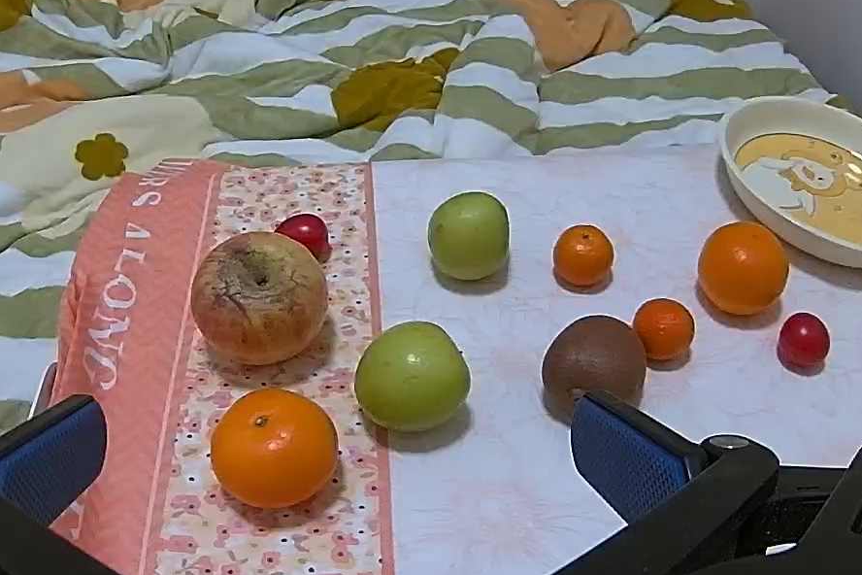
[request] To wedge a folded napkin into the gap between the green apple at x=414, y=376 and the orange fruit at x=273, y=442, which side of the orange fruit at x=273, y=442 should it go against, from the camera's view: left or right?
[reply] right
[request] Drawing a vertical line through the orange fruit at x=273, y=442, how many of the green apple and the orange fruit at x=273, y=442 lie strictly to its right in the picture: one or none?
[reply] one
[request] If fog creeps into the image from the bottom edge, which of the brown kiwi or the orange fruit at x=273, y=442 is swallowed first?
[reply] the orange fruit
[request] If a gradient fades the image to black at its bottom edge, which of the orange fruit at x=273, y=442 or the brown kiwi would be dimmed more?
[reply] the orange fruit
